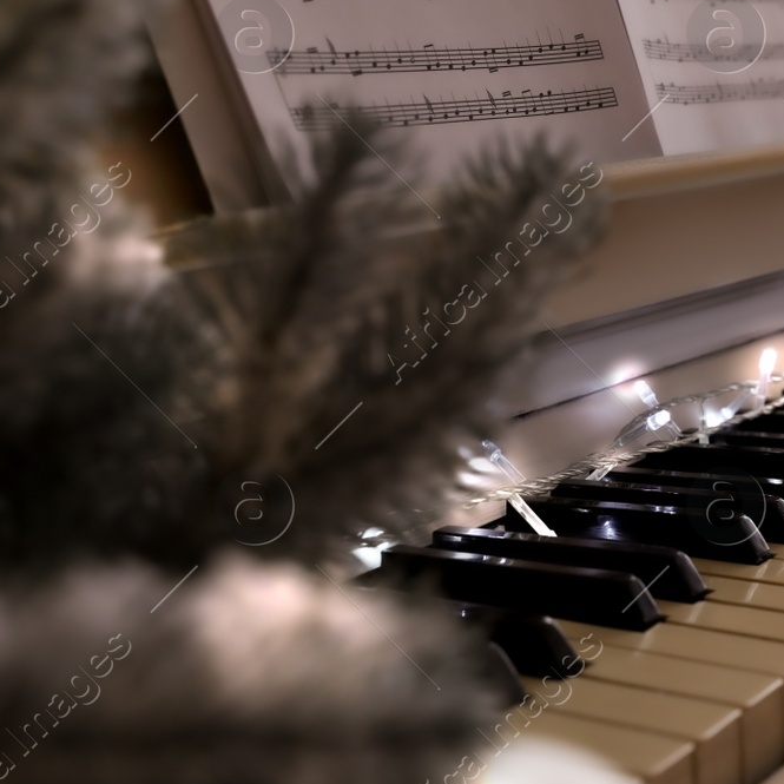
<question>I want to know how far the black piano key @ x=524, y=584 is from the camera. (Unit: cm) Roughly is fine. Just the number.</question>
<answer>52</answer>
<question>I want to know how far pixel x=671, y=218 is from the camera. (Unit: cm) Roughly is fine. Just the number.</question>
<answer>76</answer>
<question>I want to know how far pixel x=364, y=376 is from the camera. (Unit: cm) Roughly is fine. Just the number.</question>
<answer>30</answer>
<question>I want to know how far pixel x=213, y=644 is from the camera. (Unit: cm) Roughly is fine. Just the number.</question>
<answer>25</answer>
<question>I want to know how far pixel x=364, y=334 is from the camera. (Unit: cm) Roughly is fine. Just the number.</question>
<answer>30</answer>
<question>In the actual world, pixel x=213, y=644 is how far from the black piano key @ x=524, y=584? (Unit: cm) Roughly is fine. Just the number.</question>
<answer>27</answer>
